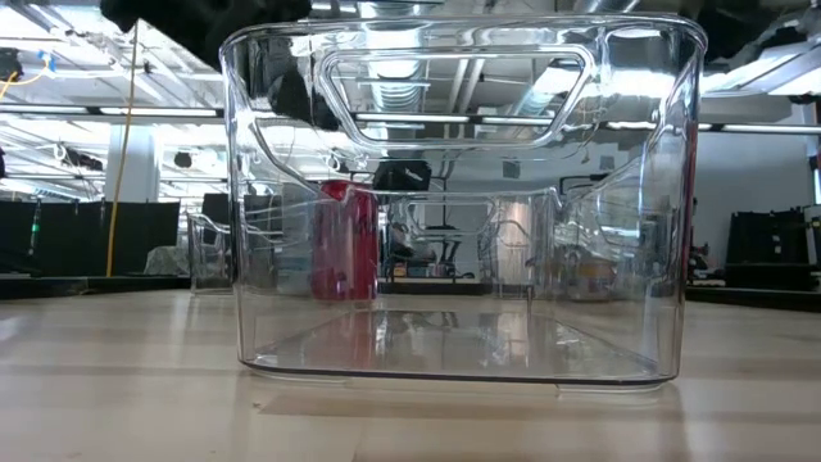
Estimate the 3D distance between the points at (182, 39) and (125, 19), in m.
0.066
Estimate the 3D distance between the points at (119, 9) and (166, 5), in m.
0.047
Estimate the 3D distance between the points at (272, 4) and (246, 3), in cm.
7.5
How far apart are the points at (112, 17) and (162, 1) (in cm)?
5.0
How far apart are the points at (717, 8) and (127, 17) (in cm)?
47.3
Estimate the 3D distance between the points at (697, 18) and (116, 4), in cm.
45.3
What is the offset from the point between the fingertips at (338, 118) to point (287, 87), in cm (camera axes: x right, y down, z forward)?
-3.5, -1.4, -4.5
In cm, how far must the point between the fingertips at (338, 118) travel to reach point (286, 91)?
5.9
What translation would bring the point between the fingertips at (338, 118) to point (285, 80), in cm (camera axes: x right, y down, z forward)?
-3.7, -2.0, -4.5
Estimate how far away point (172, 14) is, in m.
0.354
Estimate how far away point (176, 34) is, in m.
0.363
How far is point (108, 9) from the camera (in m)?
0.354
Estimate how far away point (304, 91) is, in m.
0.357
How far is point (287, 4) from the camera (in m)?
0.376
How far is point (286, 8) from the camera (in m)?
0.381
